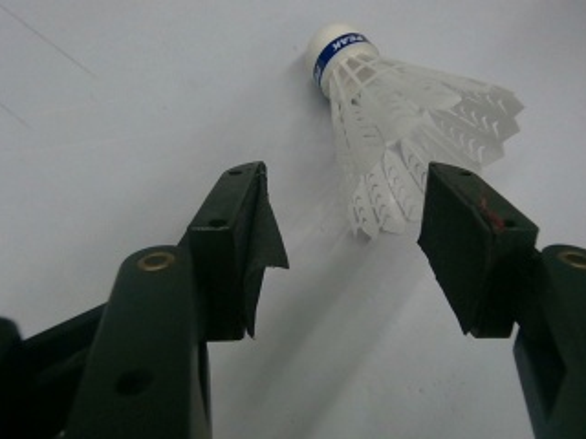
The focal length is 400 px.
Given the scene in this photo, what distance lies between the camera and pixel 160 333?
60 mm

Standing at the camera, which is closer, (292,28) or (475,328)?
(475,328)

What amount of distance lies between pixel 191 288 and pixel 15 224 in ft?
0.37

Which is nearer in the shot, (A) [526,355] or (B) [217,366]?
(A) [526,355]

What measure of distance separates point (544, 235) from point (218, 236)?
0.448 feet

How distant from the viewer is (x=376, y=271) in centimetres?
14.6

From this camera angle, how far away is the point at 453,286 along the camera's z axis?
3.60 inches

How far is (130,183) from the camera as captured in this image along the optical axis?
0.502 ft

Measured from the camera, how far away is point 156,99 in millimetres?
163

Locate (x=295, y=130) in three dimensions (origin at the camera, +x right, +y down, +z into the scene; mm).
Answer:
(1, -36, 161)

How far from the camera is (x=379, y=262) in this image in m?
0.15

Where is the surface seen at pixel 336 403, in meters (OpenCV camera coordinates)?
(0.015, 0.062, 0.133)

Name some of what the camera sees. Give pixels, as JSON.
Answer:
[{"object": "white feather shuttlecock", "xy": [396, 117]}]

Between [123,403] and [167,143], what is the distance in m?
0.12

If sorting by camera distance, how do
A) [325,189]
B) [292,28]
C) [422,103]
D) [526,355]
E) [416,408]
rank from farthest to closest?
[292,28]
[325,189]
[416,408]
[422,103]
[526,355]

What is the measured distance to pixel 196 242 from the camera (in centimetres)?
7.9

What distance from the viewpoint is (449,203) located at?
9.2cm

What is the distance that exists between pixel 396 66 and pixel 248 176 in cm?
6.3
